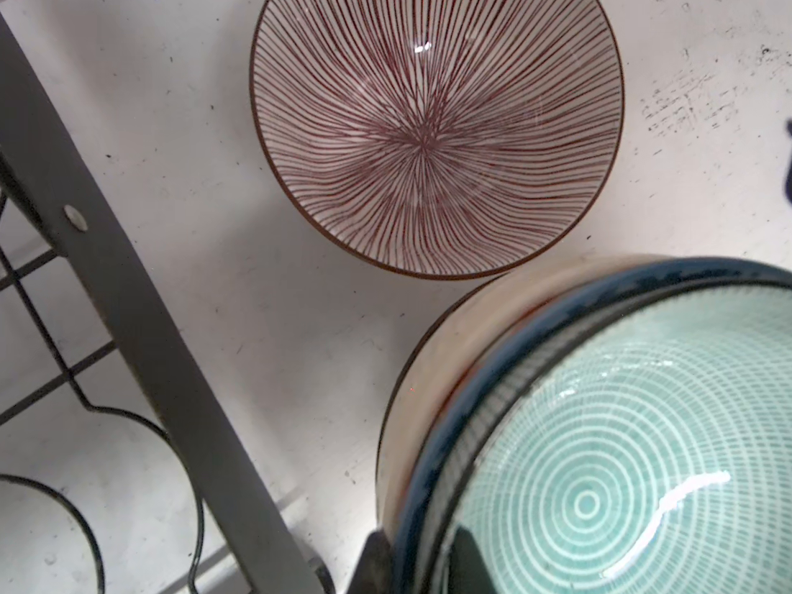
- Looking at the picture, would you say the mint-green bowl seen at x=701, y=510 is left or right of the striped bowl seen at x=436, y=86?
- Right.
- In this wrist-camera image, is the striped bowl seen at x=436, y=86 closer to the camera than the mint-green bowl seen at x=701, y=510 or farther from it?
- Farther.
- To head to the mint-green bowl seen at x=701, y=510, should the striped bowl seen at x=436, y=86 move down or up in the image?
- Down.
